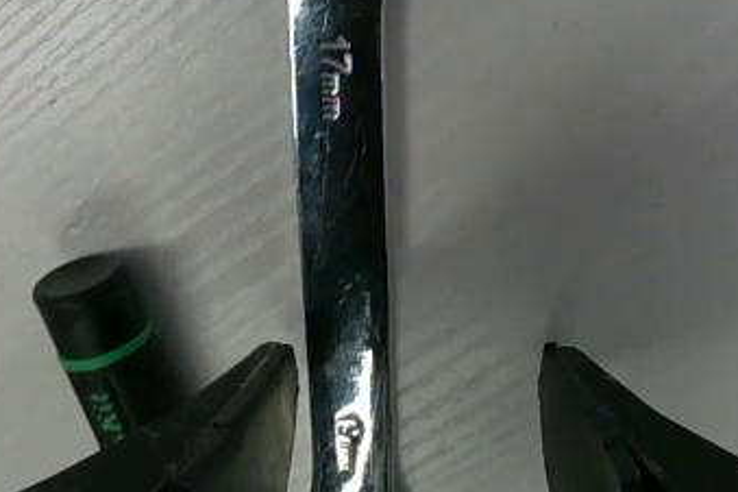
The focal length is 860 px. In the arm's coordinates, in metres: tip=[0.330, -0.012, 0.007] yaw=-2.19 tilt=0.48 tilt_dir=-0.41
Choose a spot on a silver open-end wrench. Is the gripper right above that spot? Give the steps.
Silver open-end wrench: at (338, 162)
Spot straight below the gripper: (418, 352)
Gap right in the picture: about -0.013 m
Gap up in the picture: about 0.037 m
Picture right, in the arm's axes = (cos(yaw), sin(yaw)) = (cos(-2.19), sin(-2.19)) = (-0.580, -0.814)
Picture up, in the arm's axes = (-sin(yaw), cos(yaw)) = (0.814, -0.580)
Move = gap right * picture right + gap up * picture up = -0.013 * (-0.580, -0.814) + 0.037 * (0.814, -0.580) = (0.038, -0.011) m
Target = tip + move = (0.330, -0.012) + (0.038, -0.011) = (0.368, -0.023) m
Length of the move = sqrt(0.038^2 + (-0.011)^2) = 0.040 m
Lined up (within 0.02 m)? 0.040 >= 0.02, so no
